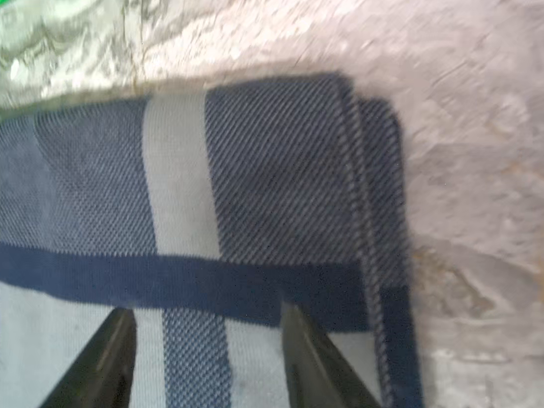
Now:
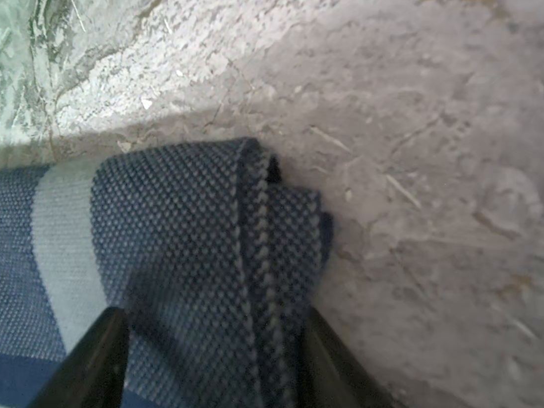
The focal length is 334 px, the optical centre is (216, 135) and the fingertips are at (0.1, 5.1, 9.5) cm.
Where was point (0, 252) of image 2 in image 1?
[100, 161]
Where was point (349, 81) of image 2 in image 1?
[404, 38]
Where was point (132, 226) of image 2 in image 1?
[247, 126]
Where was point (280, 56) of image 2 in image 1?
[353, 21]
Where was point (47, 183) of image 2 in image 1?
[158, 102]
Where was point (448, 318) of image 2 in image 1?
[465, 193]
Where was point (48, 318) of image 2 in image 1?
[142, 215]
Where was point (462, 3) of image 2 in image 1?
out of view
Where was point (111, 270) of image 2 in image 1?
[223, 161]
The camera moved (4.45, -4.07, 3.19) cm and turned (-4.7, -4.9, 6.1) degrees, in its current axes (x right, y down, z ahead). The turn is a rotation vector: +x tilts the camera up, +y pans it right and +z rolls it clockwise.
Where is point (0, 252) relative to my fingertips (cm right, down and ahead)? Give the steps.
Match in image 1: (100, 161)
Lens distortion: small
With the camera's turn undone = (100, 161) rotated by (4.7, 4.9, -6.1) degrees = (133, 144)
Disparity in x = 133 - 0 = 133 px
Pixels from centre = 133 - 216 = -83 px
Depth = (focal length * move right - pixels from centre * move ahead) / disparity = (334 * 4.45 - (-83) * 3.19) / 133 = (1486.3 - (-264.77)) / 133 = 1751.07 / 133 = 13.2 cm
Right of the camera ≈ -8.5 cm
Down from the camera ≈ 4.3 cm
Offset = (right, down, depth) - fingertips = (-8.5, 4.3, 13.2) - (0.1, 5.1, 9.5) = (-8.6, -0.8, 3.7) cm
If I closed now, would that point be between the fingertips? no
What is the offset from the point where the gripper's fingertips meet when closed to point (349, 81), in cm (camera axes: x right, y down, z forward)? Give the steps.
Match in image 1: (404, 38)
Lens distortion: small
With the camera's turn undone = (404, 38) rotated by (4.7, 4.9, -6.1) degrees = (436, -22)
Disparity in y = -22 - 81 = -103 px
Pixels from centre = -22 - 135 = -157 px
Depth = (focal length * move down - pixels from centre * move ahead) / disparity = (334 * (-4.07) - (-157) * 3.19) / (-103) = (-1359.38 - (-500.83)) / (-103) = -858.55 / (-103) = 8.3 cm
Right of the camera = (x - centre x) * depth / focal length = (349 - 216) * 8.3 / 334 = 3.3 cm
Down from the camera = (y - centre y) * depth / focal length = (81 - 135) * 8.3 / 334 = -1.3 cm
Offset = (right, down, depth) - fingertips = (3.3, -1.3, 8.3) - (0.1, 5.1, 9.5) = (3.2, -6.4, -1.2) cm
If I closed now, would that point be between the fingertips? no
